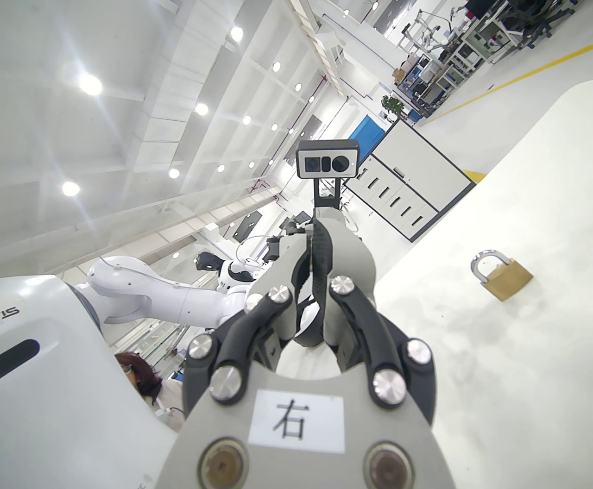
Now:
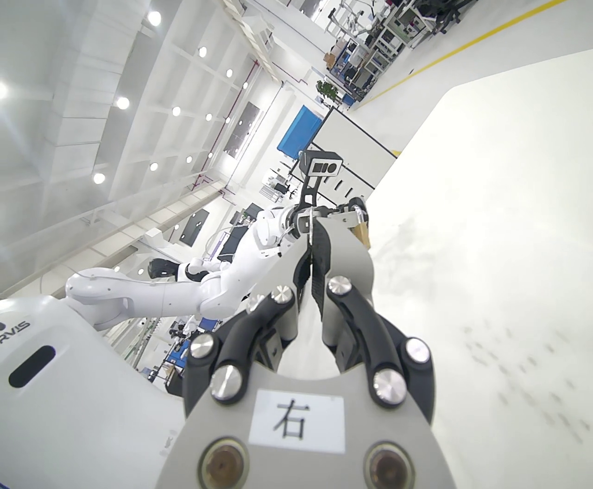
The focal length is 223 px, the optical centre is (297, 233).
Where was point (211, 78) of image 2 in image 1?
[281, 91]
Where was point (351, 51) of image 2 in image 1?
[422, 66]
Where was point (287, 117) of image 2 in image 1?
[348, 130]
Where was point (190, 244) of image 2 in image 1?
[241, 242]
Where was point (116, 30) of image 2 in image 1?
[199, 42]
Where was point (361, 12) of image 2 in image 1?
[437, 27]
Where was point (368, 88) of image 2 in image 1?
[437, 104]
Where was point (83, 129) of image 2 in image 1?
[162, 130]
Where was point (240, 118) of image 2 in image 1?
[303, 130]
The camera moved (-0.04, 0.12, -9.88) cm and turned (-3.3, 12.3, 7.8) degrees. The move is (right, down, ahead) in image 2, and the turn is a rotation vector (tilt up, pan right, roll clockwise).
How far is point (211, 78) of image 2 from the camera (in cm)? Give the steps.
Match in image 1: (281, 91)
Lens distortion: too large to triangulate
Depth: about 444.6 cm
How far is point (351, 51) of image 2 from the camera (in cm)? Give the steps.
Match in image 1: (422, 66)
Lens distortion: too large to triangulate
Depth: about 471.7 cm
